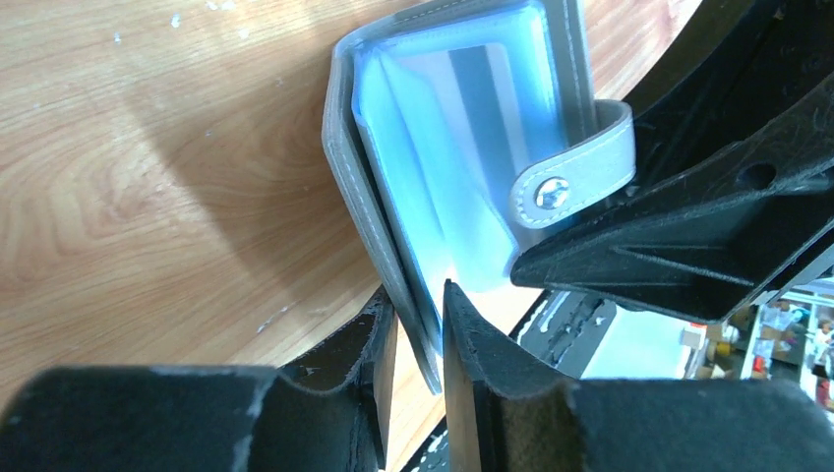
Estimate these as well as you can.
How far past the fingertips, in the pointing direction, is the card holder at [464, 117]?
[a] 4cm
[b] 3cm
b
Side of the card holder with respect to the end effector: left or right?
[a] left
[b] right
b
